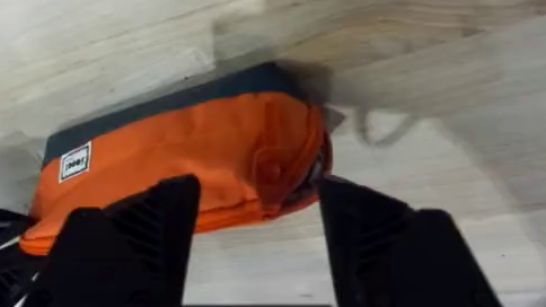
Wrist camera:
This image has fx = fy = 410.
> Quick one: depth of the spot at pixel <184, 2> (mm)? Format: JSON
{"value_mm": 247}
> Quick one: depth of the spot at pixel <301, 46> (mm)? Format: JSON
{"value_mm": 250}
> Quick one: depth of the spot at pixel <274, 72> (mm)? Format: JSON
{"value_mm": 253}
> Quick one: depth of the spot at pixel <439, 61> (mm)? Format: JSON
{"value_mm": 241}
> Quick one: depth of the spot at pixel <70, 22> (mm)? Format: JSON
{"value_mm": 269}
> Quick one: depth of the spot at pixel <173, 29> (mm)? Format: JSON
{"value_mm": 259}
